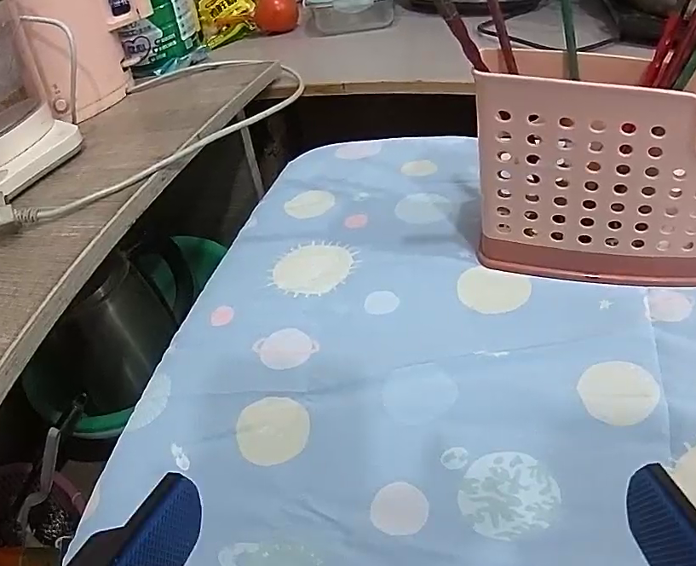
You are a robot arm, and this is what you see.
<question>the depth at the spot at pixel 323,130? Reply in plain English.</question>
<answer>The spot at pixel 323,130 has a depth from the camera of 725 mm.</answer>
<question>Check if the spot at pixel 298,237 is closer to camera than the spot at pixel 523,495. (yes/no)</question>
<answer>No</answer>
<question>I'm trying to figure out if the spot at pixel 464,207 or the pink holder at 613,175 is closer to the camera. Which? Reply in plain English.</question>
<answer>For the spot at pixel 464,207 versus the pink holder at 613,175, closer to the camera is the pink holder at 613,175.</answer>
